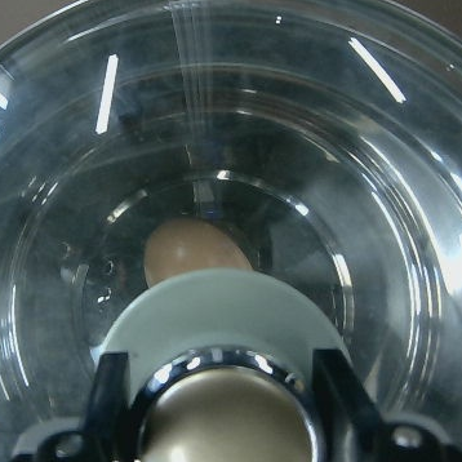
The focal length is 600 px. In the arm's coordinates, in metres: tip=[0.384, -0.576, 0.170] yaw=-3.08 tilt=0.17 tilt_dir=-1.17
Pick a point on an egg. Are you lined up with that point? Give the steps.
Egg: pixel (187, 244)
Spot straight below the gripper: (219, 384)
Offset right in the image ≈ -0.012 m
Offset up in the image ≈ 0.031 m
Image right, in the arm's axes = (cos(yaw), sin(yaw)) = (cos(-3.08), sin(-3.08)) = (-0.998, -0.062)
Image up, in the arm's axes = (-sin(yaw), cos(yaw)) = (0.062, -0.998)
Move = offset right × image right + offset up × image up = -0.012 × (-0.998, -0.062) + 0.031 × (0.062, -0.998) = (0.014, -0.030) m
New position = tip + move = (0.384, -0.576) + (0.014, -0.030) = (0.398, -0.606) m
Distance to move = √(0.014² + (-0.030)²) = 0.033 m
Lined up (within 0.02 m)? 0.033 ≥ 0.02, so no
